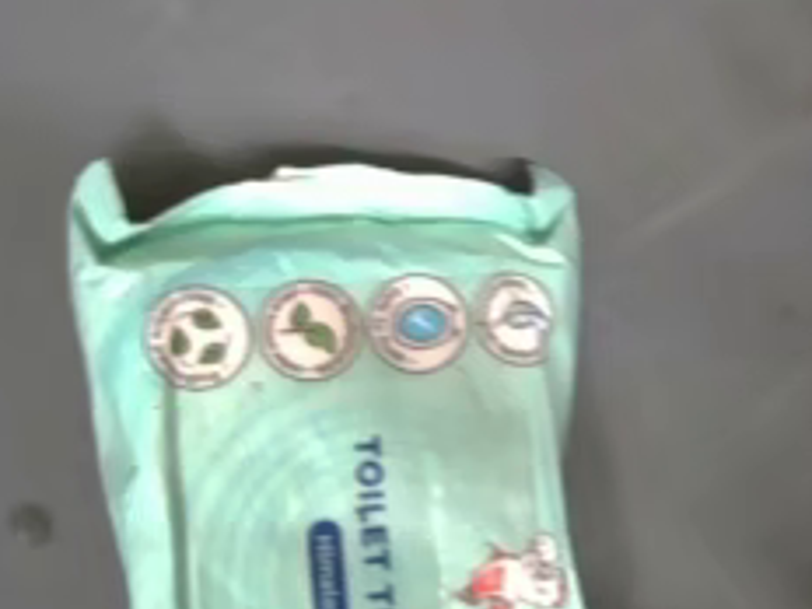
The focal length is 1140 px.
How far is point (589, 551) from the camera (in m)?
0.197
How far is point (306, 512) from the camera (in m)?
0.158
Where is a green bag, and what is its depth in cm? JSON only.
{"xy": [334, 313], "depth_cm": 16.0}
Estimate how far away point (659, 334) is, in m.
0.198
